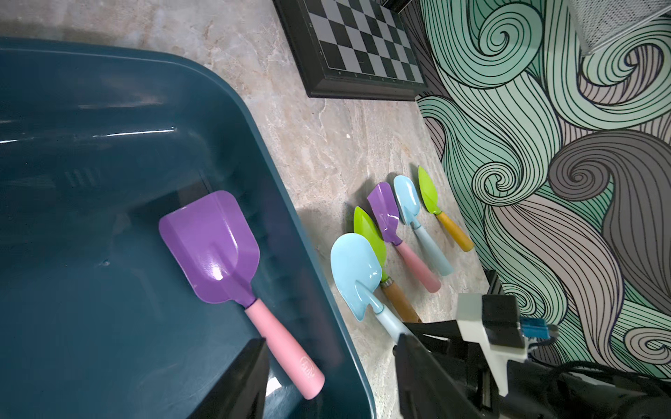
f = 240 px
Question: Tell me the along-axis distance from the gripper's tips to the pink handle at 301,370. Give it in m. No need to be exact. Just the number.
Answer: 0.07

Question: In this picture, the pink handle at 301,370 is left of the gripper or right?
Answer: left

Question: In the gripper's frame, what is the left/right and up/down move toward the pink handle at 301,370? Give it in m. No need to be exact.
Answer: left 0.03 and down 0.14

